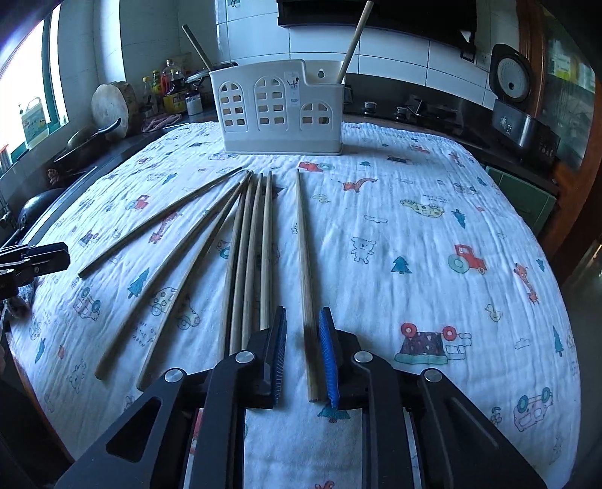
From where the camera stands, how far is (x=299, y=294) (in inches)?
6.00

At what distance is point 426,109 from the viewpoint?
63.1 cm

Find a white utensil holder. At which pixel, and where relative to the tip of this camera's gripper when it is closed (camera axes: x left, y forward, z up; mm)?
[280,109], offset (27, 143, 238)

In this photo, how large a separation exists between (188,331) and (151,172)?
0.326 meters

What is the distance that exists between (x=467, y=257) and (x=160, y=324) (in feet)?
0.834

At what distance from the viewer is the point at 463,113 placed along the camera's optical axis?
75.6cm

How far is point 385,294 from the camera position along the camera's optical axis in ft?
0.488

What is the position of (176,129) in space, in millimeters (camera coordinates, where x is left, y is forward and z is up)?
(365, 541, 377)

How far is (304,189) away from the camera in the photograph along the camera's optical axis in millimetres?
240

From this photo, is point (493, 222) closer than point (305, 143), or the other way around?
point (493, 222)

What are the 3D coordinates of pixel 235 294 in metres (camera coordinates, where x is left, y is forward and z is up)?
(0.043, 0.148, -0.025)

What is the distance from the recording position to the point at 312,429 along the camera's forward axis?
93 millimetres

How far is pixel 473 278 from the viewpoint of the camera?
6.00 inches

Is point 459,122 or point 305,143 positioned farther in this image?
point 459,122

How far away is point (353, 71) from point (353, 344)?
118.5cm

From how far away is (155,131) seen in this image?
2.172 feet

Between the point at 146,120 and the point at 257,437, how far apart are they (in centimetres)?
108.4

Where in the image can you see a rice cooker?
(512, 75)

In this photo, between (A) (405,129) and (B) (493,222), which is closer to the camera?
(B) (493,222)
